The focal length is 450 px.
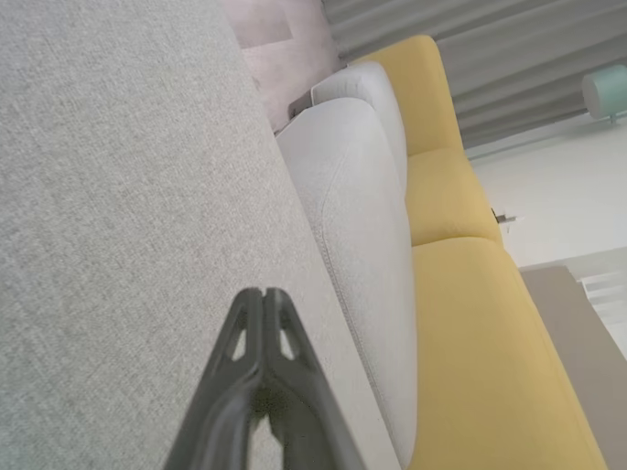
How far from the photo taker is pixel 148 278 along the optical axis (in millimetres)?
177

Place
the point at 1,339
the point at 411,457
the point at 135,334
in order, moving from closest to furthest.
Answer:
the point at 1,339 < the point at 135,334 < the point at 411,457

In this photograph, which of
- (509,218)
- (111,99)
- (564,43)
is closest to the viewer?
(111,99)

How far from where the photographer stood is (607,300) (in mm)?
1950

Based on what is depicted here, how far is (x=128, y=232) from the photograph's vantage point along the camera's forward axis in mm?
174

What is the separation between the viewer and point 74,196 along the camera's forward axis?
15.3 centimetres

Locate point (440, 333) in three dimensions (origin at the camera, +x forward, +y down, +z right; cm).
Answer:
(123.3, 26.8, 34.0)

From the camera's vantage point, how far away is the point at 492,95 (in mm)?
3525

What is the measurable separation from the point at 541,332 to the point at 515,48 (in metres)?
2.795

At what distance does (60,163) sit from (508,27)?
374.7cm

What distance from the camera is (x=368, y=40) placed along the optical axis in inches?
136.51

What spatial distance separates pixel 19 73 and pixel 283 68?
1.885 metres

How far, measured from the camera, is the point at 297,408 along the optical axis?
69 mm

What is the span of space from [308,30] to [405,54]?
622mm

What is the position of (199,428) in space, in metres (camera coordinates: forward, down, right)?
(0.063, 0.029, -0.017)

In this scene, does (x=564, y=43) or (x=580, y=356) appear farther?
(x=564, y=43)

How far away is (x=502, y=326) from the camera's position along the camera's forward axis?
1.191 m

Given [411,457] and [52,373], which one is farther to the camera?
[411,457]

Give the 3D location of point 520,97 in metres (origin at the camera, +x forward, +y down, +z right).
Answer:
(3.508, -0.998, 1.495)

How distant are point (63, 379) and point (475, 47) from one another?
375.1 centimetres

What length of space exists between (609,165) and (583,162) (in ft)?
0.520

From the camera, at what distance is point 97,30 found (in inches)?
7.62

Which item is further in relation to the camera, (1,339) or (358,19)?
(358,19)
